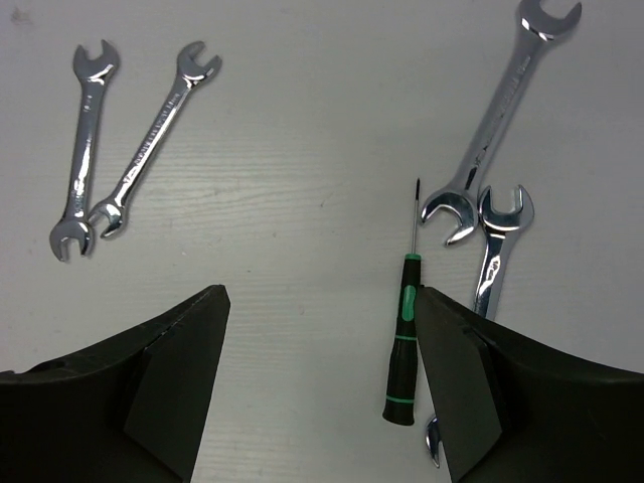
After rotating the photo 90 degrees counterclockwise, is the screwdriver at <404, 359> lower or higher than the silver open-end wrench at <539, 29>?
Lower.

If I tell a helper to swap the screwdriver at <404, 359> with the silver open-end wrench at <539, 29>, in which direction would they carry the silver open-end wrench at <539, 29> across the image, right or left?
Left.

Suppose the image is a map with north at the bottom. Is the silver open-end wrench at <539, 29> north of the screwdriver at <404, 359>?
No.

